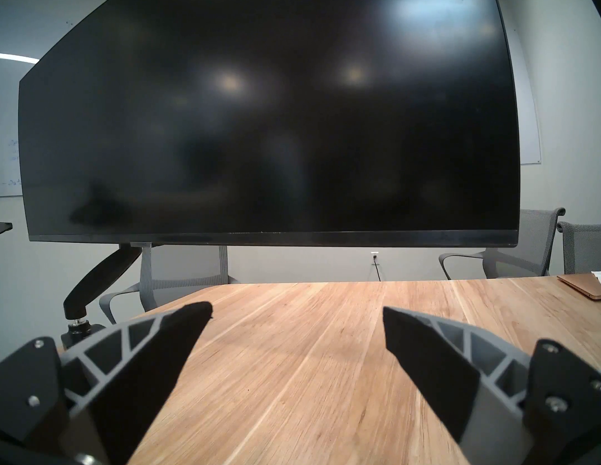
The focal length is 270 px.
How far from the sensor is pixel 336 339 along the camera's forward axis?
1.559 feet

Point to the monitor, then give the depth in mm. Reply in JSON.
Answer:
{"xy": [270, 119], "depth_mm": 272}

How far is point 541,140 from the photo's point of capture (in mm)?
1889

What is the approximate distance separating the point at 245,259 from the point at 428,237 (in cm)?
286.1

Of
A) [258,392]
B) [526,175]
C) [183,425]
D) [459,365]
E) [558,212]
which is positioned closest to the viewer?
[459,365]

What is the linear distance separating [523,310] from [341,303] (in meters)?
0.39

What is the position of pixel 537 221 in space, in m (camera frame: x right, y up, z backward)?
(1.021, 0.048, -1.037)

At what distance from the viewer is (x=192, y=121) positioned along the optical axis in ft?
0.98

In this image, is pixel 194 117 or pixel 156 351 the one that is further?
pixel 194 117

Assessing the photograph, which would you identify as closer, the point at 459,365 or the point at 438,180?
the point at 459,365

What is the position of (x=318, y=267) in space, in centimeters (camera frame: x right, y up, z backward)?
(18.7, -35.3, -272.1)

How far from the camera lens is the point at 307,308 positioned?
644mm

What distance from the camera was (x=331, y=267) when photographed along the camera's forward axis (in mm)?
2676

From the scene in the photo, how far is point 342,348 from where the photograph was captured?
439 mm

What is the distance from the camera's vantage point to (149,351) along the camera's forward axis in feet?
0.23

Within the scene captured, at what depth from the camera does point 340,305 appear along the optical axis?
0.64 metres

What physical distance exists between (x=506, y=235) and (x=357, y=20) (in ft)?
0.78

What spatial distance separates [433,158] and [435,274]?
2.39 metres
